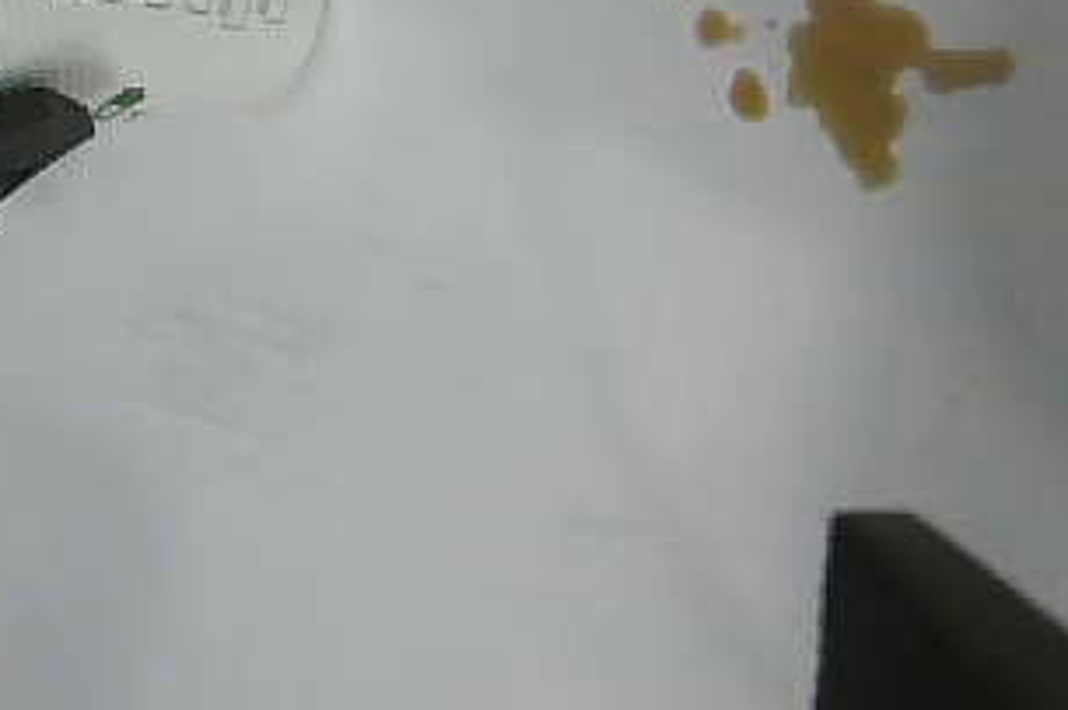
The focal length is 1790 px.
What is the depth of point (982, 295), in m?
0.297
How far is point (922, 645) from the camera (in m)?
0.101
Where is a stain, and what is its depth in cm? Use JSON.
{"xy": [852, 50], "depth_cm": 30.9}
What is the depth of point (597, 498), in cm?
35.6
